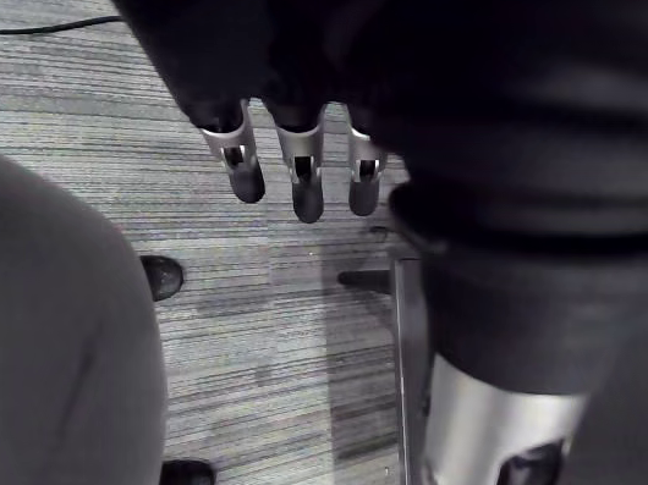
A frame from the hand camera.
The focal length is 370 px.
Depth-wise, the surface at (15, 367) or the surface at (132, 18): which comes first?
It looks like the surface at (132, 18) is nearer.
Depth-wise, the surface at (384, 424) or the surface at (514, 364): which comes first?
It looks like the surface at (514, 364) is nearer.
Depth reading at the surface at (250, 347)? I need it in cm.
The surface at (250, 347) sits about 56.7 centimetres away.
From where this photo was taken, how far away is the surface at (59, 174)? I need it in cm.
Approximately 50.4 centimetres.
